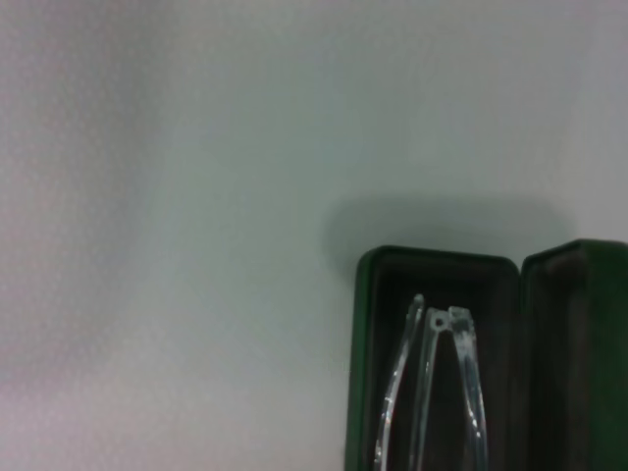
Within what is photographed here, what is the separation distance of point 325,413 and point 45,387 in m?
0.10

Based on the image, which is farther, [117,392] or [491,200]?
[491,200]

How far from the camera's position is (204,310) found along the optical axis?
229 mm

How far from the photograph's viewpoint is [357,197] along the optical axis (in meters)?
0.26

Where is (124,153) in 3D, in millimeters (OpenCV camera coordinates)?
(-76, -32, 231)

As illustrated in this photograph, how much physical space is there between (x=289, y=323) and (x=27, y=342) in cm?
9.4

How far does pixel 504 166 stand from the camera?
0.28 meters

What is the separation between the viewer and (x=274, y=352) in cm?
23.4

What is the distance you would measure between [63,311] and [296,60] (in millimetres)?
138

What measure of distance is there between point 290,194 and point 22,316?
0.11 meters

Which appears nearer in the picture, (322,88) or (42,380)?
(42,380)

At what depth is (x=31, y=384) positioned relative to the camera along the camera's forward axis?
21.0 centimetres

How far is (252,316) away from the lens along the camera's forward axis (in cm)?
23.4

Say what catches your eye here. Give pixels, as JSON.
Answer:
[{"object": "clear glasses", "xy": [425, 381]}]

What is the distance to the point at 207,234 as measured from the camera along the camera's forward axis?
235 millimetres

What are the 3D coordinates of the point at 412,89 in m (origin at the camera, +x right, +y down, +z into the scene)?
(0.042, -0.067, 0.271)

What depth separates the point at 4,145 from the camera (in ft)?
0.72

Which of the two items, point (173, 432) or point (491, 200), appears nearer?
point (173, 432)
